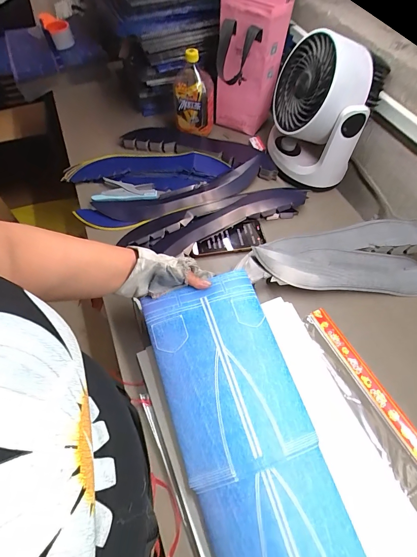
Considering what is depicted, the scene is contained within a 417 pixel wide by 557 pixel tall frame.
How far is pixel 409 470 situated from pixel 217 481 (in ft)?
0.963

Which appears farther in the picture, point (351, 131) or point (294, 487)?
point (351, 131)

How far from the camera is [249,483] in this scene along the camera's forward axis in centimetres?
40.0

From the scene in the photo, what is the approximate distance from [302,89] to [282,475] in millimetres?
745

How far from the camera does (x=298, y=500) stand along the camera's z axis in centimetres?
40.2

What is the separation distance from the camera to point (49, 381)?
17.5 centimetres

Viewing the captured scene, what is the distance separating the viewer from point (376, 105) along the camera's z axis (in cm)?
67.3

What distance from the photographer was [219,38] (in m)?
0.751

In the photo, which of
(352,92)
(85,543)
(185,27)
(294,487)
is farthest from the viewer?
(185,27)

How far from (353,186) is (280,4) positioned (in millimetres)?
467

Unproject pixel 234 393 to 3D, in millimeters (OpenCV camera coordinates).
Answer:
(37, 162, 444)

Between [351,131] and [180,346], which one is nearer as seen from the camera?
[180,346]

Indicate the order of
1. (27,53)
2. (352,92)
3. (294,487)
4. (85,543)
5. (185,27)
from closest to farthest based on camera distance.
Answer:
(85,543)
(294,487)
(352,92)
(185,27)
(27,53)

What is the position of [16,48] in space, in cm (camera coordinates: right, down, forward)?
(-66.7, -79.8, 109.2)

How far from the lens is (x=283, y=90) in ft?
2.486

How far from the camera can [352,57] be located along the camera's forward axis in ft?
1.924

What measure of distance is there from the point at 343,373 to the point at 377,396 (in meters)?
0.063

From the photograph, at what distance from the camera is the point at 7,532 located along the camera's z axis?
0.131 meters

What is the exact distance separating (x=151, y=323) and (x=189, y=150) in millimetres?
513

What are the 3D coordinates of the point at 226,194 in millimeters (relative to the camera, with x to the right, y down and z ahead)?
(44, -202, 761)

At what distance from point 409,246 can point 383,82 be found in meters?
0.355

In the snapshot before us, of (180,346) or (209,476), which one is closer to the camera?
(209,476)

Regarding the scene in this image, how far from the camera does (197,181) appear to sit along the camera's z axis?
31.04 inches
